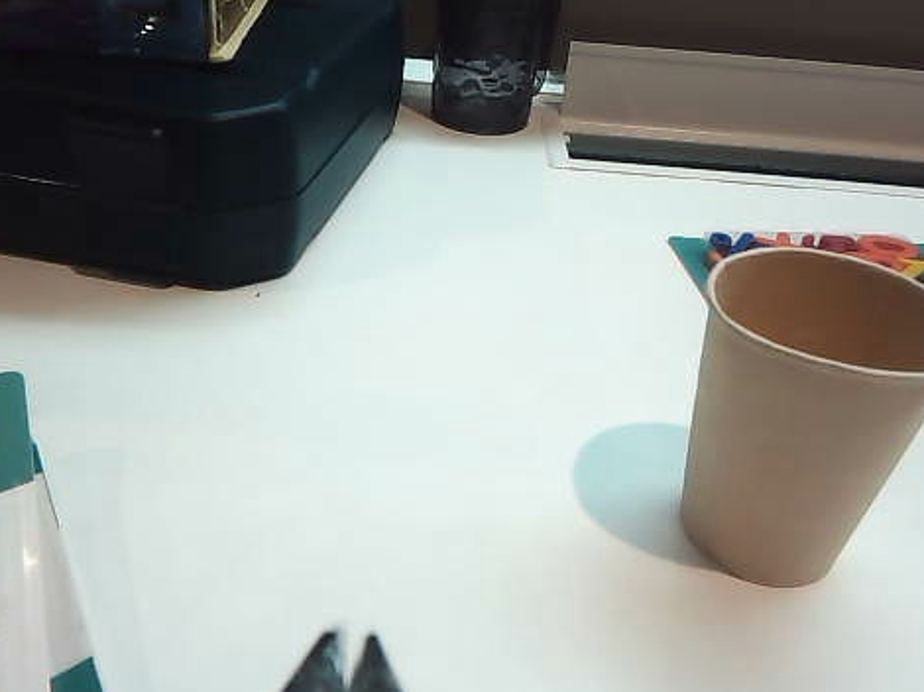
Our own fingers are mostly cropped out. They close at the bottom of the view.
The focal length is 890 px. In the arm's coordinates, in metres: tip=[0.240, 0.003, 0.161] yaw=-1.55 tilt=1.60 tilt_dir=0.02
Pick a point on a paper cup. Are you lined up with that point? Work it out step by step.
Paper cup: pixel (781, 462)
Going straight down, the gripper lands: below the image
Gap right in the image ≈ 0.114 m
Gap up in the image ≈ 0.151 m
Image right, in the arm's axes = (cos(yaw), sin(yaw)) = (cos(-1.55), sin(-1.55)) = (0.021, -1.000)
Image up, in the arm's axes = (-sin(yaw), cos(yaw)) = (1.000, 0.021)
Move = gap right × image right + gap up × image up = 0.114 × (0.021, -1.000) + 0.151 × (1.000, 0.021) = (0.153, -0.111) m
New position = tip + move = (0.240, 0.003) + (0.153, -0.111) = (0.393, -0.108) m
Distance to move = √(0.153² + (-0.111)²) = 0.189 m
Lined up (within 0.02 m)? 0.189 ≥ 0.02, so no
